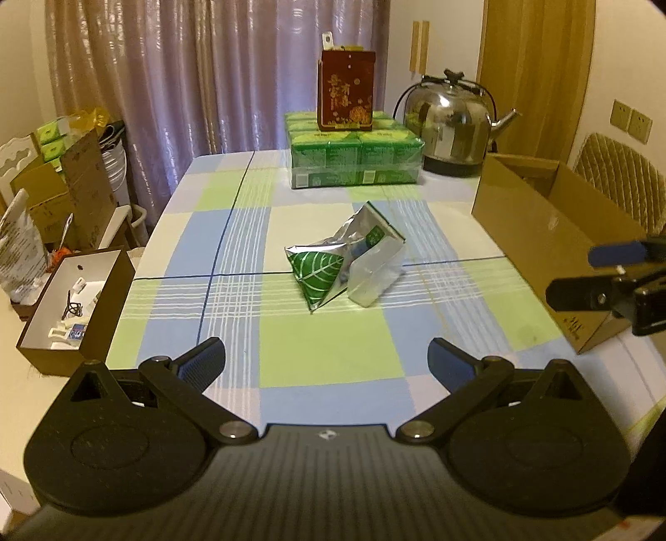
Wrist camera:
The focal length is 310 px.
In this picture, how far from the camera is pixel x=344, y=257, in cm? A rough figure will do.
38 centimeters
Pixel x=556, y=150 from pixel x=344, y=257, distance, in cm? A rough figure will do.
100 centimeters
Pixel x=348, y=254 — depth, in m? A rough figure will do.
0.38 meters
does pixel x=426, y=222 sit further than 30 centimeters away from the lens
yes
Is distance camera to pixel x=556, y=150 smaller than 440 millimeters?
no
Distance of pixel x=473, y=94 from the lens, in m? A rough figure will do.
0.60 meters
